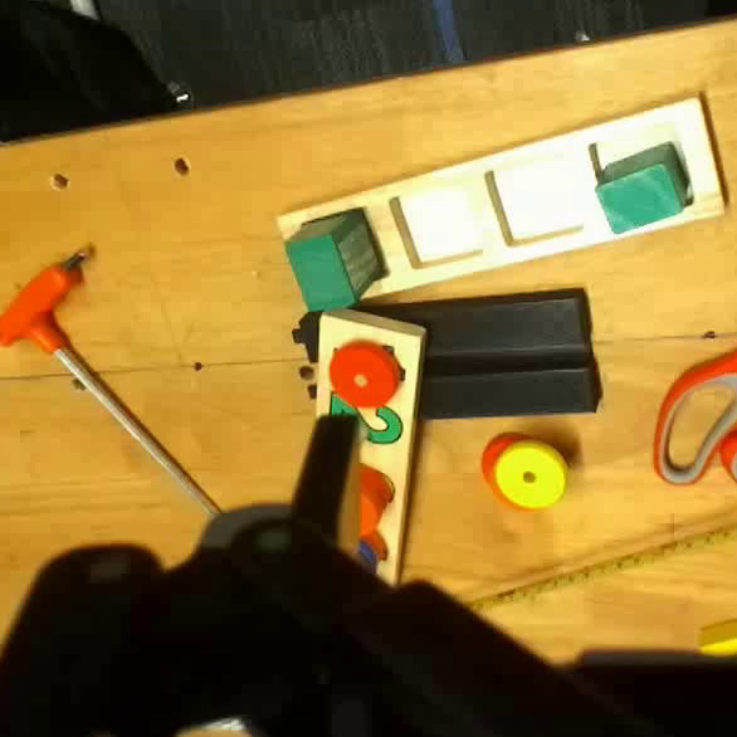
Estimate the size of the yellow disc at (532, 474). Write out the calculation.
Physical size ≈ 3.7 cm
Edges: (493, 474), (565, 474)
Apparent size = 565 - 493 = 72 px
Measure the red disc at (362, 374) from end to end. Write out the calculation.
Physical size ≈ 3.7 cm
Edges: (330, 374), (399, 374)
Apparent size = 399 - 330 = 69 px
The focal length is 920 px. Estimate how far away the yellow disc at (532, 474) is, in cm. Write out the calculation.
Depth = focal length × physical size / apparent size = 920 × 3.7 / 72 = 47.3 cm
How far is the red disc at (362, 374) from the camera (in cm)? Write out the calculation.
Depth = focal length × physical size / apparent size = 920 × 3.7 / 69 = 49.3 cm
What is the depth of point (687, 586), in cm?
51.1
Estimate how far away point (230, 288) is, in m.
0.515
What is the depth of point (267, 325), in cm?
51.8
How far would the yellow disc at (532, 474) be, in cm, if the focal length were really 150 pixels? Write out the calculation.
Depth = focal length × physical size / apparent size = 150 × 3.7 / 72 = 7.7 cm
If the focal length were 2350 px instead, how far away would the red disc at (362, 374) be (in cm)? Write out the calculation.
Depth = focal length × physical size / apparent size = 2350 × 3.7 / 69 = 126.0 cm
